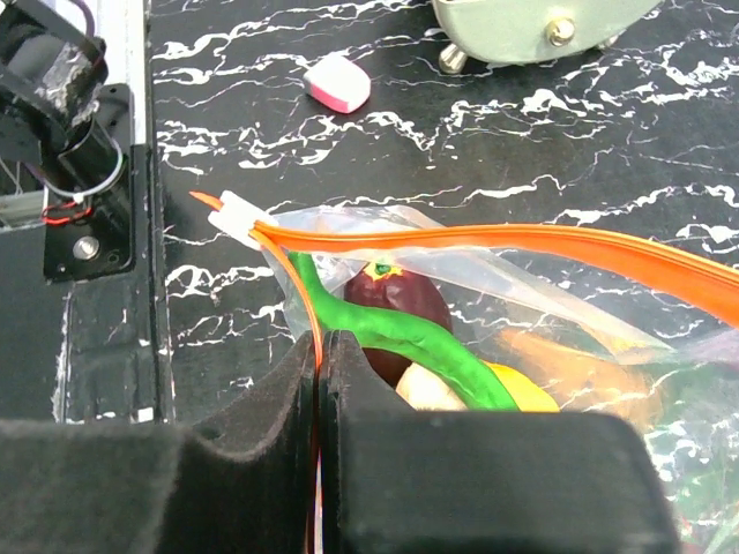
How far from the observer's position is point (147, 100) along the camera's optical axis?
0.455 metres

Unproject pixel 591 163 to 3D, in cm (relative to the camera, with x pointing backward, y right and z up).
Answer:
(-43.9, 19.2, 9.8)

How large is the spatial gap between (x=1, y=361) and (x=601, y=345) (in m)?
0.441

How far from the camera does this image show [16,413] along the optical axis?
0.334 meters

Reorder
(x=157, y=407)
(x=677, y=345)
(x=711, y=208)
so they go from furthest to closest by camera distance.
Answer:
(x=711, y=208), (x=677, y=345), (x=157, y=407)

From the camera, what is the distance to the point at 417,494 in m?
0.032

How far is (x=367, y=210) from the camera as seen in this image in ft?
1.349

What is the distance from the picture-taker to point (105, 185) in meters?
0.393

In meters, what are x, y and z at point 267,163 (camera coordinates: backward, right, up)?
(-0.429, -0.088, 0.098)

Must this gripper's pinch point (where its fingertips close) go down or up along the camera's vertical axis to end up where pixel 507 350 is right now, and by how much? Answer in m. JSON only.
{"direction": "down", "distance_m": 0.037}

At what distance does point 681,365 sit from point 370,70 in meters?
0.361

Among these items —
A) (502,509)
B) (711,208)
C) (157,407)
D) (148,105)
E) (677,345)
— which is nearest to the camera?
(502,509)

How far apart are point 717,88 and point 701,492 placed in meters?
0.369

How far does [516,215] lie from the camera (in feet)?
1.359

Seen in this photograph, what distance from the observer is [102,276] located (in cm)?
38.1

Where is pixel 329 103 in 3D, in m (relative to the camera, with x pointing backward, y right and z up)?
(-0.450, -0.036, 0.156)

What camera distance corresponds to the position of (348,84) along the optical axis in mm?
444

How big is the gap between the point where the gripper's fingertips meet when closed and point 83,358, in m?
0.286

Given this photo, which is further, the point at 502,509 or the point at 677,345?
the point at 677,345

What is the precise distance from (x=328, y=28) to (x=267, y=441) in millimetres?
514

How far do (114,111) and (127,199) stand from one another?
99mm

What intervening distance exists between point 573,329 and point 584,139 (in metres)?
0.177

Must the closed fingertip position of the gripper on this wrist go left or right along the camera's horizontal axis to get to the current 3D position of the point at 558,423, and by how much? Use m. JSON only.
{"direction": "right", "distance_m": 0.027}

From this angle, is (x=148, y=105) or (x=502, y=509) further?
(x=148, y=105)

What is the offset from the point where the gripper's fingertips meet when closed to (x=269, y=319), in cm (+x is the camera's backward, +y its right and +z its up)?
(-22.3, -6.1, -1.3)

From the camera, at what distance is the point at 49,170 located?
359 mm

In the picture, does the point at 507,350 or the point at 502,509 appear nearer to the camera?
the point at 502,509
